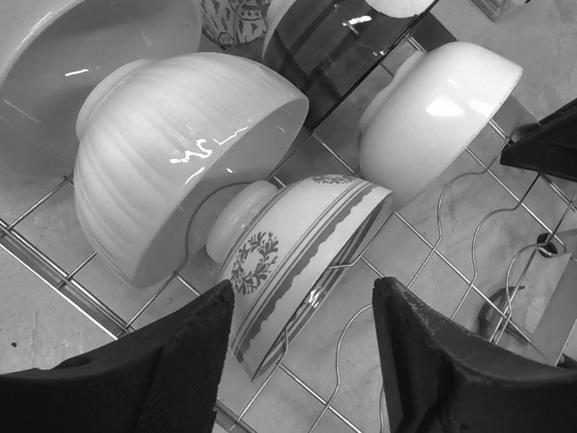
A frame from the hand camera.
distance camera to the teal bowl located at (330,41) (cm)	18
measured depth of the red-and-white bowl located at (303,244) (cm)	15
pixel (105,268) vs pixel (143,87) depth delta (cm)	11
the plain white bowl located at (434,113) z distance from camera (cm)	18
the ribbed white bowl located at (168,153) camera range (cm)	14
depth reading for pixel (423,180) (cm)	19
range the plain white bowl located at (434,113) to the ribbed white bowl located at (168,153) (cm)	13
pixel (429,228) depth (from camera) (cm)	31
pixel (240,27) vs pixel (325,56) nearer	pixel (325,56)
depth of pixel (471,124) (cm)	18
